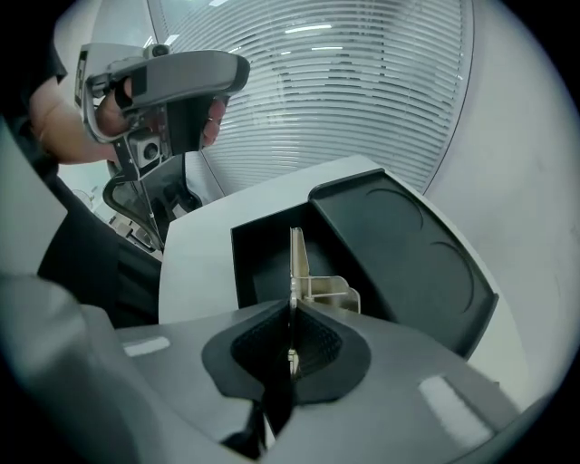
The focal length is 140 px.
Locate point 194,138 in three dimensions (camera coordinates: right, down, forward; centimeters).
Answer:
(-9.3, -9.1, 10.3)

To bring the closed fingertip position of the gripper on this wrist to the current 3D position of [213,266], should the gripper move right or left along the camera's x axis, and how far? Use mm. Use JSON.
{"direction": "left", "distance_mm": 123}

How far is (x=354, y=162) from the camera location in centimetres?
37.2

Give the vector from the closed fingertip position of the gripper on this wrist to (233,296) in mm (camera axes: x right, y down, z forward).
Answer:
(-74, 43, 72)

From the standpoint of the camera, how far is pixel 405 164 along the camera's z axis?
0.37 meters

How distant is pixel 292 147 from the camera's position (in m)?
0.51

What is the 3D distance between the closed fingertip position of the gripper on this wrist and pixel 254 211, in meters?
0.21

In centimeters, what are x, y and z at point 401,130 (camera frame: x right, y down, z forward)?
(35.7, -31.6, 30.0)

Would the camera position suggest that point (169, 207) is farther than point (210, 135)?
Yes

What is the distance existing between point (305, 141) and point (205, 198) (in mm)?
1051

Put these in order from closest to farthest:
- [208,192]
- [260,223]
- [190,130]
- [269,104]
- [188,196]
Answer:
[190,130], [260,223], [269,104], [188,196], [208,192]

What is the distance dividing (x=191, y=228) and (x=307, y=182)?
0.30 m

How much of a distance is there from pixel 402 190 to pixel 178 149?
0.989ft

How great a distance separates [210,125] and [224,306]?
22.0cm

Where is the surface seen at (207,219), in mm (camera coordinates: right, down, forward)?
(-188, -25, 289)

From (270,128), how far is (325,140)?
227 millimetres

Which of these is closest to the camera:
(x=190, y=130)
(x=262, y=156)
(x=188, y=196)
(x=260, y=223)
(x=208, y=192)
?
(x=190, y=130)

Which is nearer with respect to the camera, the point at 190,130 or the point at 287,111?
the point at 190,130

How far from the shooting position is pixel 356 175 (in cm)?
19.5

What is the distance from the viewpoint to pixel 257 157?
23.93 inches

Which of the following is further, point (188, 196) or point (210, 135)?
point (188, 196)

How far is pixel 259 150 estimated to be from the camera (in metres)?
0.58

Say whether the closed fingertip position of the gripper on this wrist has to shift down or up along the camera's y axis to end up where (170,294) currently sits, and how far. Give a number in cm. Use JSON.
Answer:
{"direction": "down", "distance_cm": 6.2}

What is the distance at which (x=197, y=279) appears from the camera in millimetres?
200

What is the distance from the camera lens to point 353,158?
1.288ft

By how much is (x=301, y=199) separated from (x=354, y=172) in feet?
0.61

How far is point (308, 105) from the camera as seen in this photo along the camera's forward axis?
361 millimetres
